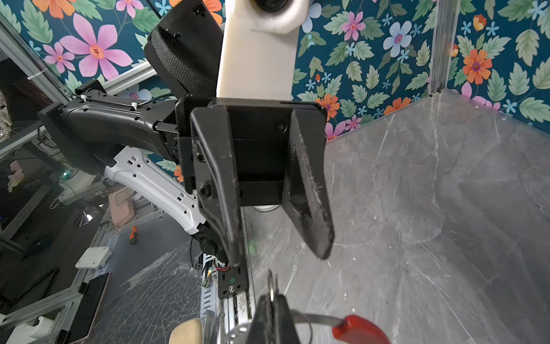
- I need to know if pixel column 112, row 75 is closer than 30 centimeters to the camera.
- no
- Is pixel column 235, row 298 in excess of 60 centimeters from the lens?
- no
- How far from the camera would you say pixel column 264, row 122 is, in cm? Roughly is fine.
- Somewhere near 15 centimeters.
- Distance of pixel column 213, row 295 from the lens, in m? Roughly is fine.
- It's about 0.50 meters away.
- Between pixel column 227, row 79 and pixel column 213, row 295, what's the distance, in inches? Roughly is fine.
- Approximately 19 inches.
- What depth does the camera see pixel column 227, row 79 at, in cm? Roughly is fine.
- The camera is 15 centimeters from pixel column 227, row 79.
